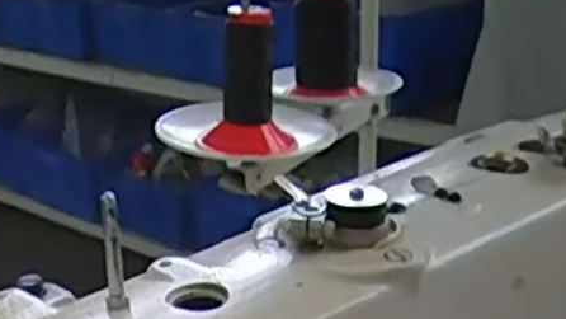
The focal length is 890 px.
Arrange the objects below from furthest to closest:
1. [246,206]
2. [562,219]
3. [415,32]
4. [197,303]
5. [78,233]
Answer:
1. [78,233]
2. [246,206]
3. [415,32]
4. [562,219]
5. [197,303]

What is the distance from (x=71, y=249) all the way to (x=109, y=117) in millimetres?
414

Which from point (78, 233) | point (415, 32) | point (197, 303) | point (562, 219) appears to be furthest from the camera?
point (78, 233)

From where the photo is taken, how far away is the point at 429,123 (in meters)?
1.675

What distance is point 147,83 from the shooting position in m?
2.319

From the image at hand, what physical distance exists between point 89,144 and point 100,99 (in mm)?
152

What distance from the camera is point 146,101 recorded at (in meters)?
2.474

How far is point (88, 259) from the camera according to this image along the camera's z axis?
259.3 centimetres

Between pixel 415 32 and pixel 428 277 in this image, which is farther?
pixel 415 32

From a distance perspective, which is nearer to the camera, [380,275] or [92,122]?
[380,275]

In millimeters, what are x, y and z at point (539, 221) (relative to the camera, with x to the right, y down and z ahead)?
(115, 28, 400)

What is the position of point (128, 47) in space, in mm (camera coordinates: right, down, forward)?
(-398, -288, 2301)

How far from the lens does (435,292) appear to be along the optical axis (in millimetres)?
346

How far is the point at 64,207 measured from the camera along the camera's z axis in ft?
8.674

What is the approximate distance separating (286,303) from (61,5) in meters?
2.227

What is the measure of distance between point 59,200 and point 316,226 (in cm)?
243.3

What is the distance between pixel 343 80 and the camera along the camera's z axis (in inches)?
28.33

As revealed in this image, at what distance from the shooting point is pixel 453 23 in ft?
5.390

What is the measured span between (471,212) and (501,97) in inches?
51.67

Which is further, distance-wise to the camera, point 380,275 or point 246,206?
point 246,206

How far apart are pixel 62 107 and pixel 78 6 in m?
0.404

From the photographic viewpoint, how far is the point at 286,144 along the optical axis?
2.040 ft

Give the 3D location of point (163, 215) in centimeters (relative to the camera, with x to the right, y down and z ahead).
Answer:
(-32.0, 14.9, 237.7)
